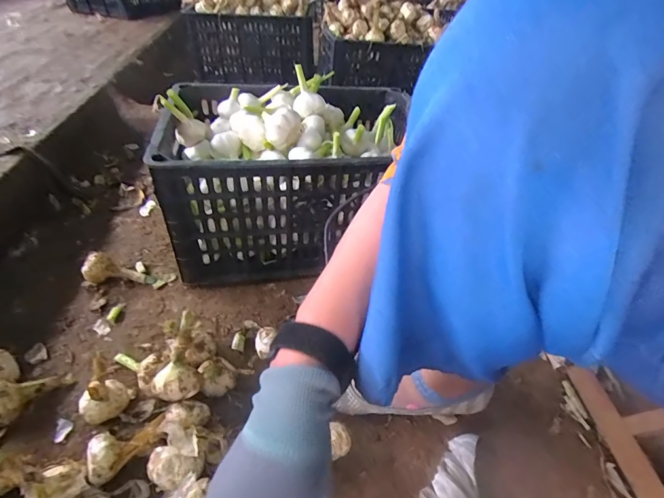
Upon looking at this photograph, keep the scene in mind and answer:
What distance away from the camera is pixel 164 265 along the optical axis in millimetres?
633

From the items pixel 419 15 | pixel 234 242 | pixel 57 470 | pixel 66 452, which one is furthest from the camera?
pixel 419 15

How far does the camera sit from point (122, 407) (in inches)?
16.89

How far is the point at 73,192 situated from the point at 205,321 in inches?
15.94

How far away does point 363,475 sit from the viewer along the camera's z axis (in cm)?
41.9

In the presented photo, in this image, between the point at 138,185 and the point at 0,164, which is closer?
the point at 0,164

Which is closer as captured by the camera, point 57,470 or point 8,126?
point 57,470

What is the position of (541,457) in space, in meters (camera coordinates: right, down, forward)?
(0.257, 0.256, 0.448)

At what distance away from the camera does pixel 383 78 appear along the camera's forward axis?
1.09 m

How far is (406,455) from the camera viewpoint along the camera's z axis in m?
0.44

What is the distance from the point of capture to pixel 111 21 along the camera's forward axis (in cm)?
135.1

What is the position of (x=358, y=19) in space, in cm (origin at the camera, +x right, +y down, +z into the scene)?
(7.9, -68.4, 109.3)

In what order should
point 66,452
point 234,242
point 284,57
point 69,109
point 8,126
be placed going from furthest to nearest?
point 284,57 > point 69,109 > point 8,126 > point 234,242 > point 66,452

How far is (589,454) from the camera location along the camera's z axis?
45.6cm

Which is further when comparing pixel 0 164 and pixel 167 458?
pixel 0 164

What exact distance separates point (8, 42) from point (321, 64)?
975 millimetres

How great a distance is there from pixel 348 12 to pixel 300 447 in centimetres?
122.4

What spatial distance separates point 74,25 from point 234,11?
582mm

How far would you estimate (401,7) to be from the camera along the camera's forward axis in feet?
3.76

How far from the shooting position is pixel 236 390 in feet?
1.55

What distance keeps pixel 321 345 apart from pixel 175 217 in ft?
1.17

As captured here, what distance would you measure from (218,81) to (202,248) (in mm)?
1053

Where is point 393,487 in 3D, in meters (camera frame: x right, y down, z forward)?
(0.069, 0.268, 0.411)
